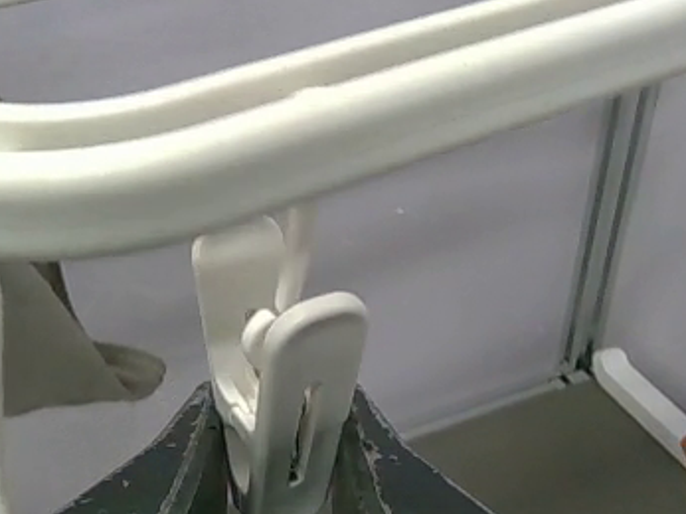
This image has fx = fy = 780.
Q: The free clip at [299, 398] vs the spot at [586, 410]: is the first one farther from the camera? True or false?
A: false
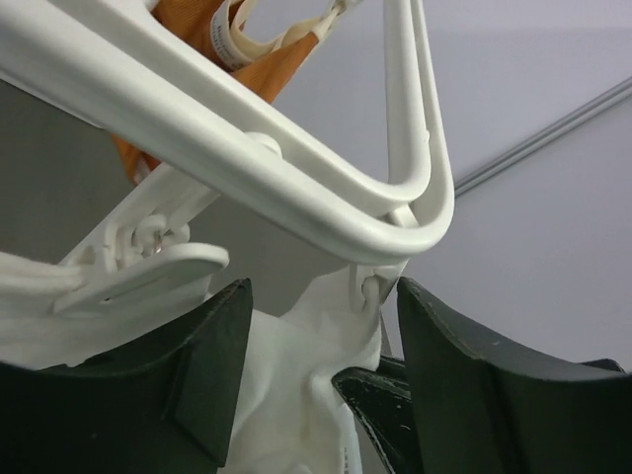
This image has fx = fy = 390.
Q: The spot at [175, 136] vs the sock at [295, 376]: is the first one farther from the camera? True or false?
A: false
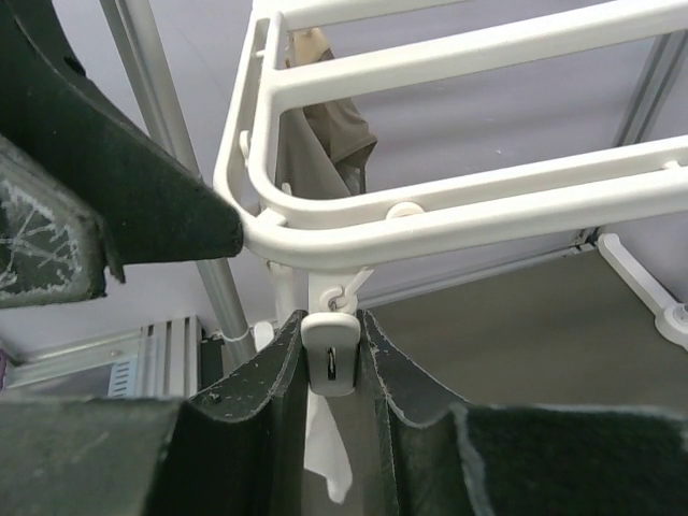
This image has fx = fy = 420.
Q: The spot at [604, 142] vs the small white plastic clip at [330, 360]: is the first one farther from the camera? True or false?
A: true
